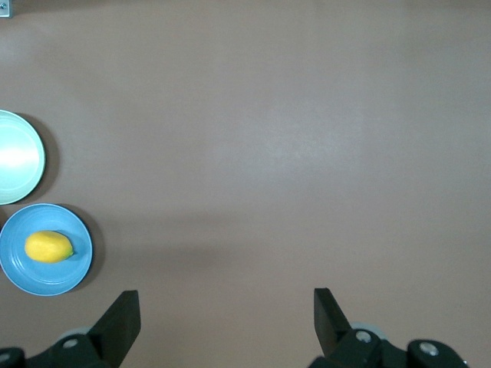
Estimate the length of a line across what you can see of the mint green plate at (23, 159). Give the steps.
Physical span ~ 16.9 cm
Opposite edges: (22, 118), (22, 198)
Span in the image = 198 - 118 = 80 px
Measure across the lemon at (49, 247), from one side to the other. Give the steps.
Physical span ~ 6.4 cm
Opposite edges: (49, 231), (49, 262)
Span in the image = 262 - 231 = 31 px
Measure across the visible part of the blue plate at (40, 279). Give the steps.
Physical span ~ 19.7 cm
Opposite edges: (46, 204), (46, 295)
Span in the image = 295 - 204 = 91 px
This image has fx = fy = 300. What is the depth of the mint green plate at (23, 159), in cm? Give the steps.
Depth = focal length * physical span / span in the image = 300 * 16.9 / 80 = 63.4 cm
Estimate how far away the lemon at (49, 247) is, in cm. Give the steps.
Depth = focal length * physical span / span in the image = 300 * 6.4 / 31 = 61.9 cm
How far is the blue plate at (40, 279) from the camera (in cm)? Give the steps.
Depth = focal length * physical span / span in the image = 300 * 19.7 / 91 = 64.9 cm
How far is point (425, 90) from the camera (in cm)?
62.8
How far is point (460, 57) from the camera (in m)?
0.623
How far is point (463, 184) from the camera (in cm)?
63.4
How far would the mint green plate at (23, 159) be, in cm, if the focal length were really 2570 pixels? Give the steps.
Depth = focal length * physical span / span in the image = 2570 * 16.9 / 80 = 542.9 cm
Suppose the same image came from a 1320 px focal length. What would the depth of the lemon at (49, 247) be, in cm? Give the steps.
Depth = focal length * physical span / span in the image = 1320 * 6.4 / 31 = 272.5 cm
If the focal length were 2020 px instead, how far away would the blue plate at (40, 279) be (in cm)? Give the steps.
Depth = focal length * physical span / span in the image = 2020 * 19.7 / 91 = 437.3 cm
